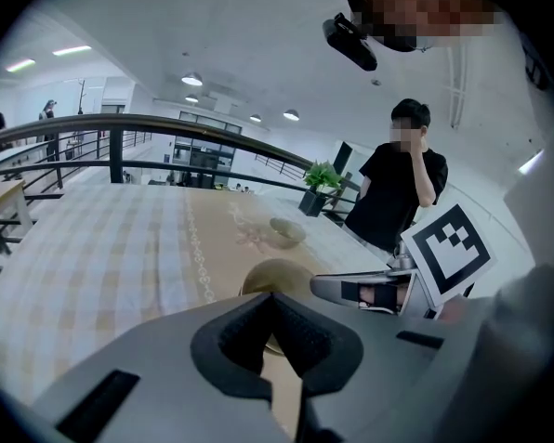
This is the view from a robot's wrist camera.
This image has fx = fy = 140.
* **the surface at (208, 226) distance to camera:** 352 millimetres.
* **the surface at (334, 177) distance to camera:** 577 millimetres.
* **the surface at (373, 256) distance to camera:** 570 millimetres.
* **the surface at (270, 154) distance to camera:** 807 millimetres.
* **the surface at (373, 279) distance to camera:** 120 millimetres.
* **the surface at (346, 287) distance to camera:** 138 millimetres.
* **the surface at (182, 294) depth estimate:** 180 millimetres.
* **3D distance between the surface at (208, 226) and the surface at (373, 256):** 679 millimetres.
